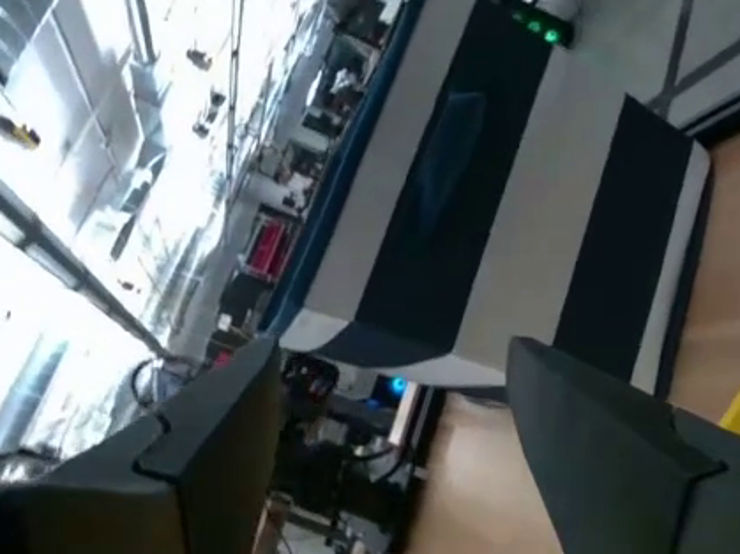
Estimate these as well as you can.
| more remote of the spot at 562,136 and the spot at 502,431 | The spot at 502,431. |
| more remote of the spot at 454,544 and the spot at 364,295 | The spot at 454,544. |
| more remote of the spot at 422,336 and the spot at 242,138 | The spot at 242,138. |
